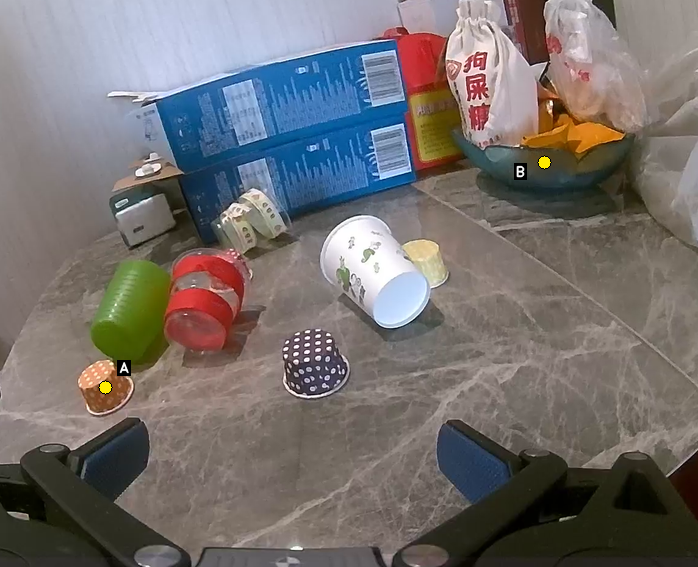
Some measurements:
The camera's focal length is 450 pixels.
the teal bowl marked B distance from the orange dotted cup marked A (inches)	18.7
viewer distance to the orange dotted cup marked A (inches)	12.7
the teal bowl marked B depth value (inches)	17.5
